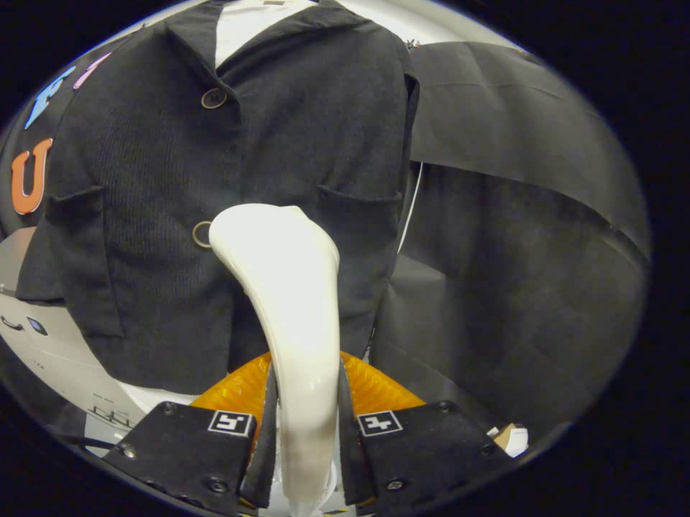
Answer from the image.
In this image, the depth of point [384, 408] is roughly 7.6 centimetres.
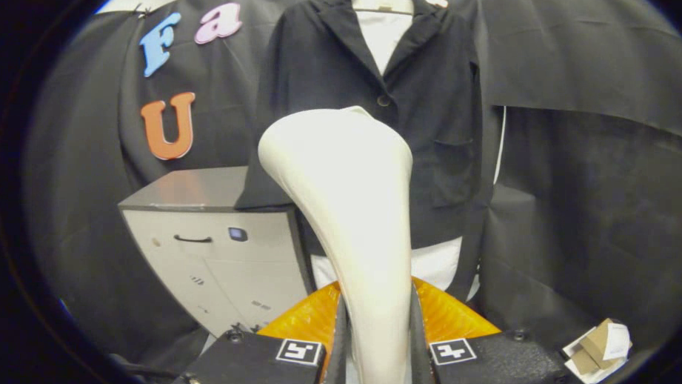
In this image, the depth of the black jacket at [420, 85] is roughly 39.1 centimetres.
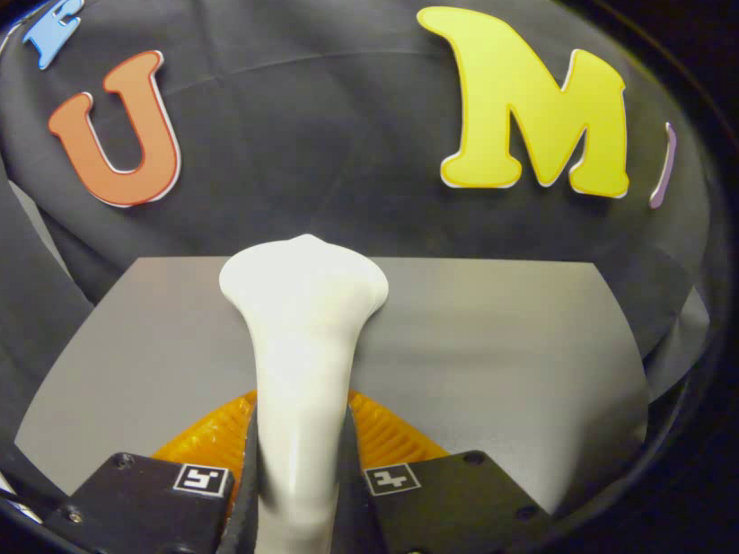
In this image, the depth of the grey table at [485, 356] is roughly 15.8 centimetres.
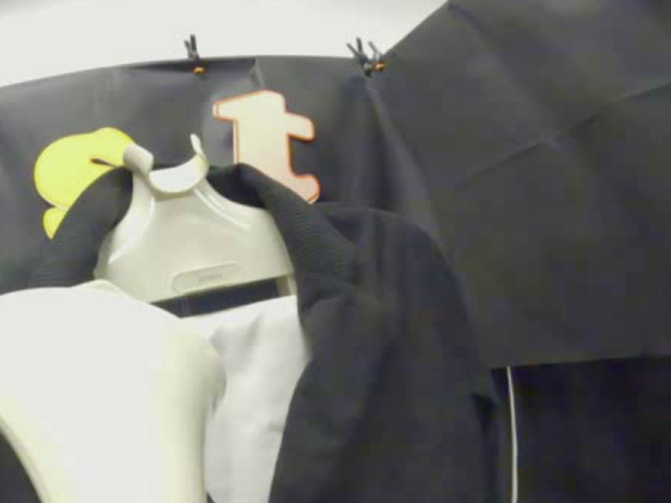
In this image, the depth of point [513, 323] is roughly 83.9 centimetres.
